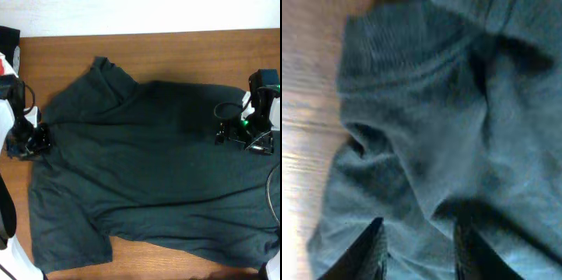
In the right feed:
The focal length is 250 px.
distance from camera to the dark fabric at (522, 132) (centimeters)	13.2
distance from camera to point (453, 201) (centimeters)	15.1
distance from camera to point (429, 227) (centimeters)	16.0
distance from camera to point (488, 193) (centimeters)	15.2
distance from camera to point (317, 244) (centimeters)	16.4
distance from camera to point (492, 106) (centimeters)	12.3
